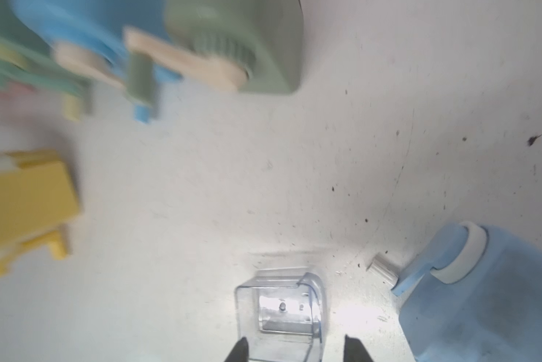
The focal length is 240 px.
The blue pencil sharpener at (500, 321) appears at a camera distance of 11.6cm.
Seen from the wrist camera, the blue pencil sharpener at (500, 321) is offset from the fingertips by 10.0cm to the right.
